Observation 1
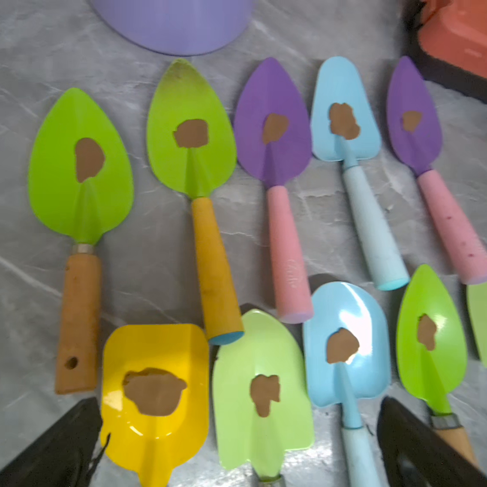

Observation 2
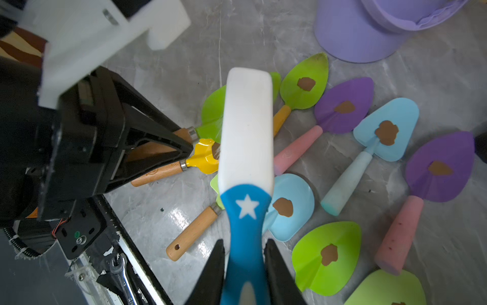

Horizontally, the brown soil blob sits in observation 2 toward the right.
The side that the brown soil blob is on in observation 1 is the left.
